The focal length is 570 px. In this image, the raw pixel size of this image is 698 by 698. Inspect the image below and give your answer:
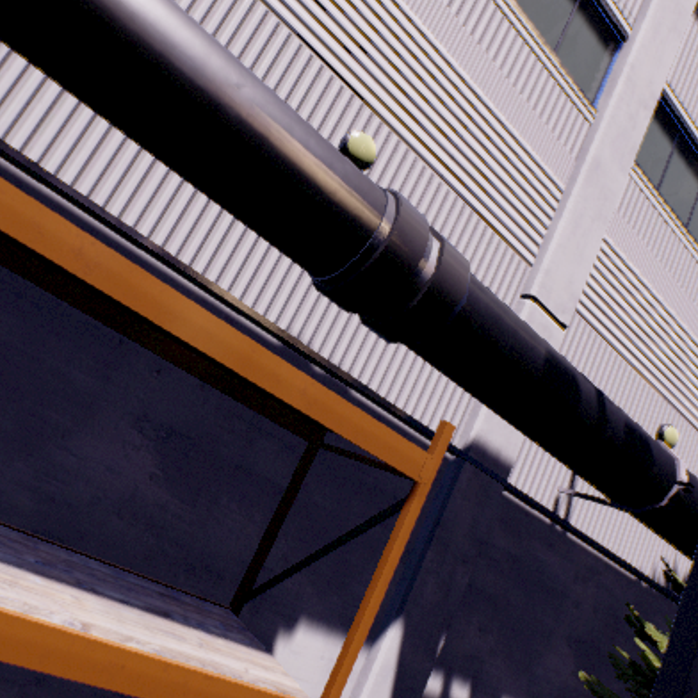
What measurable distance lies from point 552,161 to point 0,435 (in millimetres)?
8269

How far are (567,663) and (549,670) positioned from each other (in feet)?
1.46

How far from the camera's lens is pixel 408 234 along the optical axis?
205 inches

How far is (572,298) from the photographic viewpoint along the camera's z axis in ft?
29.6

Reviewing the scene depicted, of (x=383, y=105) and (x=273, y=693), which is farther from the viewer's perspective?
(x=383, y=105)

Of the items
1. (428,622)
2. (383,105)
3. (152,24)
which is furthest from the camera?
(428,622)

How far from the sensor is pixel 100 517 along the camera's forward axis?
531 centimetres

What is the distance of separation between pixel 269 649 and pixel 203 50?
6113 millimetres

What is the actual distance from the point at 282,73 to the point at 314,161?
7.25 feet

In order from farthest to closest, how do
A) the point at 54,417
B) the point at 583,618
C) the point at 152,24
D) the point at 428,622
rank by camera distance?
the point at 583,618, the point at 428,622, the point at 54,417, the point at 152,24

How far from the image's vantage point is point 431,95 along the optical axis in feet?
24.7

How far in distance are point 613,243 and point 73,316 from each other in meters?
8.56

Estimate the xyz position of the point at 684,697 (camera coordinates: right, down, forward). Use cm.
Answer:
(224, 236, 419)

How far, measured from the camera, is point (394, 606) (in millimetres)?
7392

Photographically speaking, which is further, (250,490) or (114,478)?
(250,490)

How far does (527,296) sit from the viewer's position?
28.1ft

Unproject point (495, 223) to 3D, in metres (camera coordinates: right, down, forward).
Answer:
(2.02, -1.78, 8.32)

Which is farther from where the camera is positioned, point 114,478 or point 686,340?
point 686,340

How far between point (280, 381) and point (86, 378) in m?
2.20

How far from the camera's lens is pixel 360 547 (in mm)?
7168

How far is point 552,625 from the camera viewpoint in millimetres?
9443

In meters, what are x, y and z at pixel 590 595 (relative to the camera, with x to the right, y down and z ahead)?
(3.89, 4.06, 9.98)

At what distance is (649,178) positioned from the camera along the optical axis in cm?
1046
